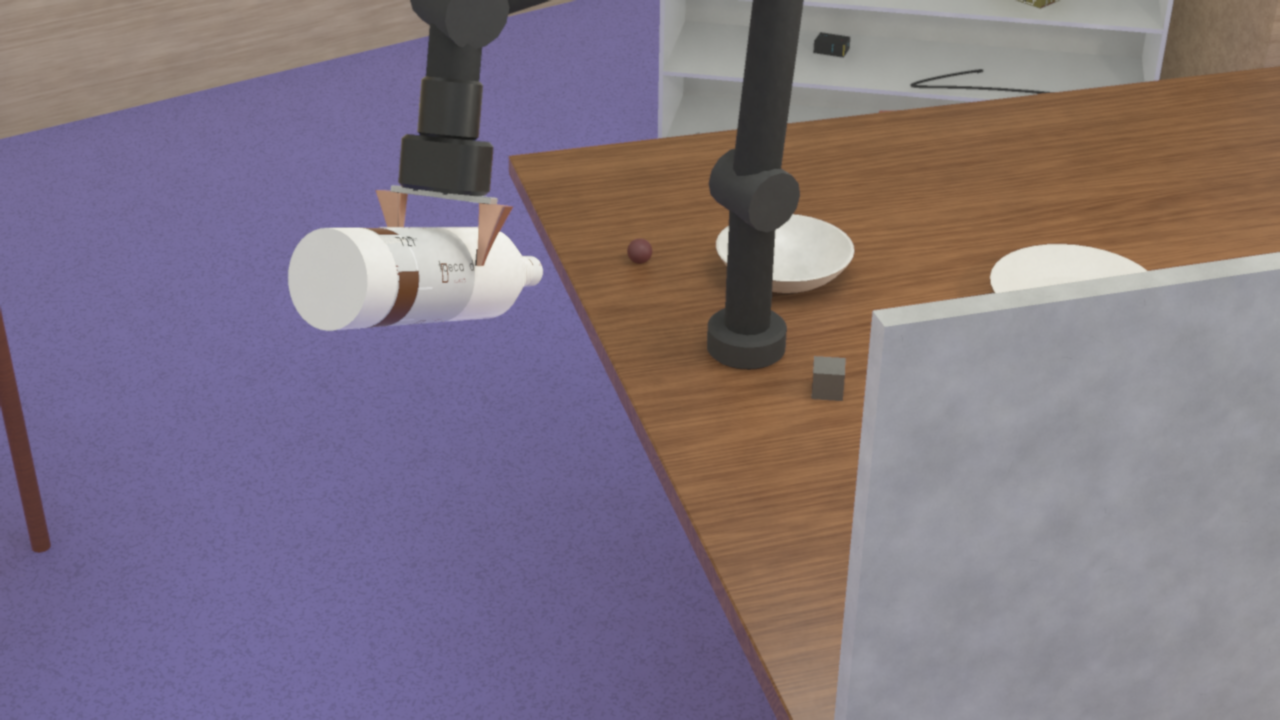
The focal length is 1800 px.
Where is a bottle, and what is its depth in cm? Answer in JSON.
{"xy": [404, 277], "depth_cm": 156.5}
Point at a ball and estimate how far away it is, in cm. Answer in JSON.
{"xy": [639, 251], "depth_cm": 210.3}
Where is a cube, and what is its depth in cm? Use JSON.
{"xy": [828, 378], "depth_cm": 187.1}
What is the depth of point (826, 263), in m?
2.11
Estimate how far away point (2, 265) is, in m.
3.36
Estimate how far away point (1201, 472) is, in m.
1.29
